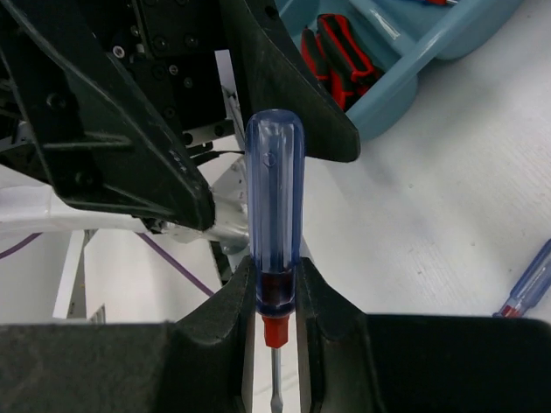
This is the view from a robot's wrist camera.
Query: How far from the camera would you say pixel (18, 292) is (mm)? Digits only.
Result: 1524
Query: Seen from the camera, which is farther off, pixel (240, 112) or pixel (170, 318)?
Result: pixel (170, 318)
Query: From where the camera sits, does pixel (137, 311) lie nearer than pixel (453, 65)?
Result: No
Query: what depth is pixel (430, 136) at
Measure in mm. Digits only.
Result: 357
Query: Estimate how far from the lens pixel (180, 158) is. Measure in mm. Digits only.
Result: 98
